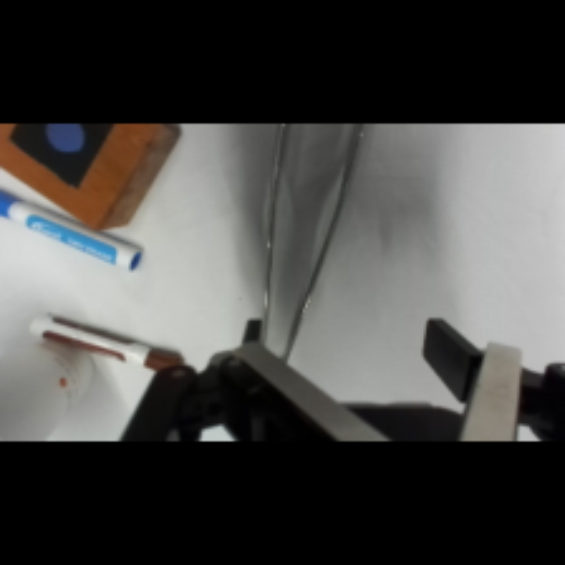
does the blue-and-white marker at (76, 240) sit closer to the lens than the brown block at (94, 165) does
[A] Yes
[B] No
[B] No
Between pixel (29, 250) and the brown block at (94, 165), how far is it?
[A] 7.8 centimeters
[B] 5.5 centimeters
[C] 11.1 centimeters
[C] 11.1 centimeters
the depth at pixel (510, 301)?
[A] 14.3 centimeters
[B] 24.5 centimeters
[B] 24.5 centimeters
